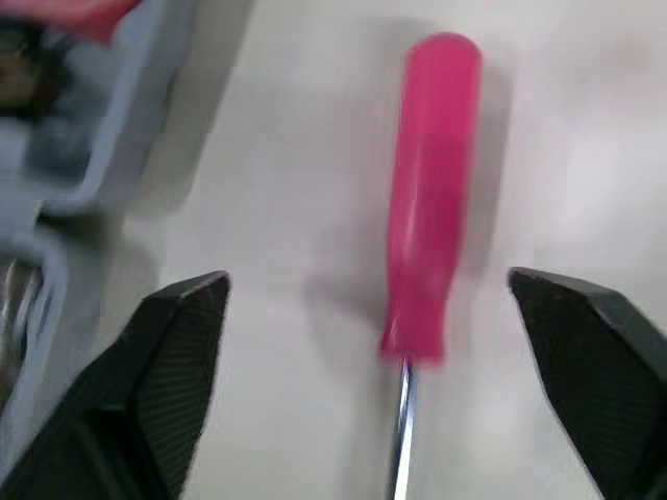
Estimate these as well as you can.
From the viewpoint of this photo, the spot at <172, 113> is 13.5 centimeters away.
The spot at <355, 355> is at a depth of 12.6 centimeters.
The distance from the camera to the spot at <66, 227> exceeds that to the spot at <553, 396> by 5.4 centimeters.
From the lens, the spot at <96, 232> is about 13.7 centimeters away.
Between the spot at <297, 320> and the spot at <550, 342>, the nearer to the camera turns out to be the spot at <550, 342>.
From the spot at <297, 320> to the spot at <172, 113> it is 8.0 centimeters.
